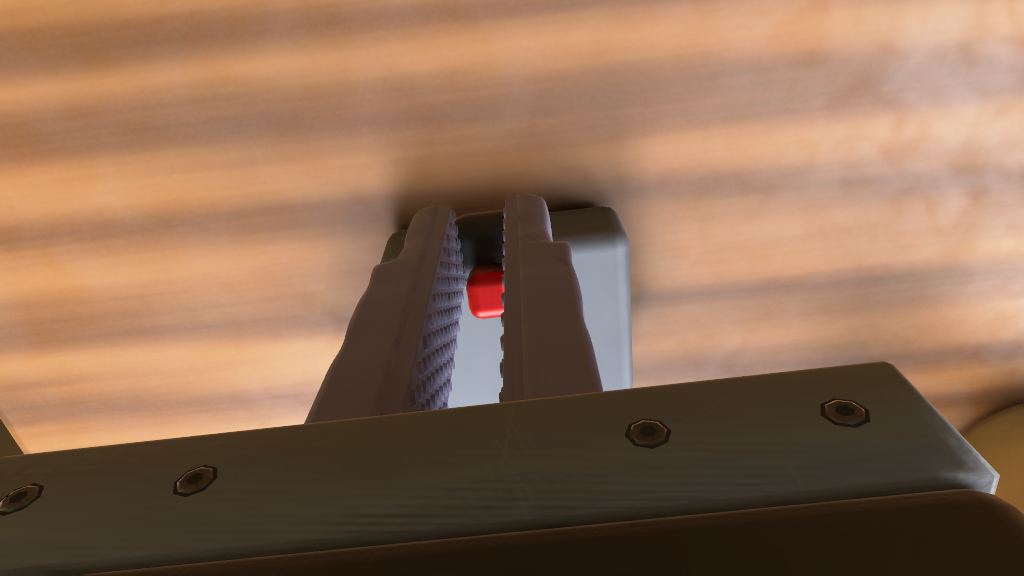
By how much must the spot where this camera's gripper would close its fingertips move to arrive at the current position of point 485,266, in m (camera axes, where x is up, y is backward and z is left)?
(-0.008, -0.007, 0.000)

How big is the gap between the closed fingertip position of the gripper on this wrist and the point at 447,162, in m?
0.143

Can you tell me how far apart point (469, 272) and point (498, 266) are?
12 mm

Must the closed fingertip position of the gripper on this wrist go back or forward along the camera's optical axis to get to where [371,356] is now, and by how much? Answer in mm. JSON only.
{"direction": "back", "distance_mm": 75}

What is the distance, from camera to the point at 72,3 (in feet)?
0.909

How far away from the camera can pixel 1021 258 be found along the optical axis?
1.160 feet

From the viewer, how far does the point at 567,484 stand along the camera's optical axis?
6.3 cm

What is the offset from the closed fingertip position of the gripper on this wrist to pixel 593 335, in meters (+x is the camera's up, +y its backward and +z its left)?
(-0.038, -0.133, -0.049)

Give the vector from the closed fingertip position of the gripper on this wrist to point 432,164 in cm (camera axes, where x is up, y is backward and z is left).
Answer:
(4.7, -13.2, 3.2)

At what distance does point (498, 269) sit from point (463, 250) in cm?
1.6

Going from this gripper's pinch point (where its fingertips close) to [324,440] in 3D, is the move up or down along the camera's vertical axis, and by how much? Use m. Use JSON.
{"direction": "down", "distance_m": 0.032}

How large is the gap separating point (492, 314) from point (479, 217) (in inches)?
1.26

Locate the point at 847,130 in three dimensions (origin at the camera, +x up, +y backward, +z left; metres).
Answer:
(0.078, -0.315, -0.166)

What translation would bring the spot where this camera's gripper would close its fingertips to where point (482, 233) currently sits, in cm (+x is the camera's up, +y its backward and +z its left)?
(0.2, -0.8, 0.1)

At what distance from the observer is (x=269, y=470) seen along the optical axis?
71 mm

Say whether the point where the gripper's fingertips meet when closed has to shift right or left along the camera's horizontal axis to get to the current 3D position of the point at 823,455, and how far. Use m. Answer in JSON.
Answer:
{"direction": "right", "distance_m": 0.038}

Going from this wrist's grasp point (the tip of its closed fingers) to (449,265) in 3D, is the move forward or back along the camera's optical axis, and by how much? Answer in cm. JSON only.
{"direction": "back", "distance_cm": 2.8}

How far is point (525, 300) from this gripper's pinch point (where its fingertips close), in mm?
67

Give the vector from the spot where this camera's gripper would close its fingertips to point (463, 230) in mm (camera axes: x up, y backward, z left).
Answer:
(3, -9, 7)

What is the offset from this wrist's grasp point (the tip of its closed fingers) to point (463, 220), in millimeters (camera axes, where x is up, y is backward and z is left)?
(7, -11, 7)
